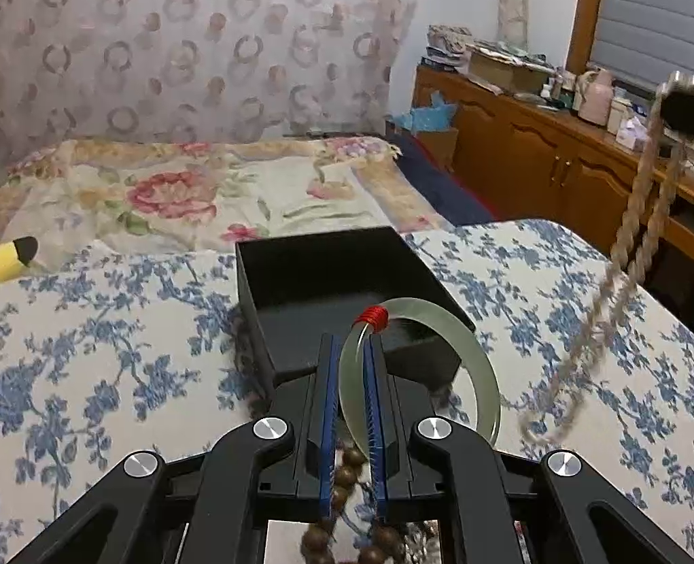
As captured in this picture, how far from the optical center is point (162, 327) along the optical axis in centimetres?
29.6

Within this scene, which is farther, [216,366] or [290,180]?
[290,180]

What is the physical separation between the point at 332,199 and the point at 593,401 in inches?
36.50

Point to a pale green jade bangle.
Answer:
(477, 379)

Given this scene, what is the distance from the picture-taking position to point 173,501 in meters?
0.066

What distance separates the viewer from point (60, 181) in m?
0.960

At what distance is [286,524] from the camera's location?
0.195 meters

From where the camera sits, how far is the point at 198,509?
0.060 meters

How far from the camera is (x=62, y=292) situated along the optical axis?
30.5cm

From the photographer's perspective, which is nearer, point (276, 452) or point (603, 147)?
point (276, 452)

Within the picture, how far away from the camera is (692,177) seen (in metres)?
1.088

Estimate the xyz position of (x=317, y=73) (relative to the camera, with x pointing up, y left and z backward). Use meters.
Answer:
(1.065, 0.154, -1.961)

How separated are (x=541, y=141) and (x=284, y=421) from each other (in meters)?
1.695

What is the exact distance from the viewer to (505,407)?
0.271m

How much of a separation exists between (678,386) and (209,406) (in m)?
0.392

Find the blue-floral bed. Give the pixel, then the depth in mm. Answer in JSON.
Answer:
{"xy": [79, 357], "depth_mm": 257}

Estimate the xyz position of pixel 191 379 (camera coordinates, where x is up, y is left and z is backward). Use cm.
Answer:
(-6.7, 10.4, -26.3)

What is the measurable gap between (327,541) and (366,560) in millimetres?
22

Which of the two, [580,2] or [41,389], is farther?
[580,2]
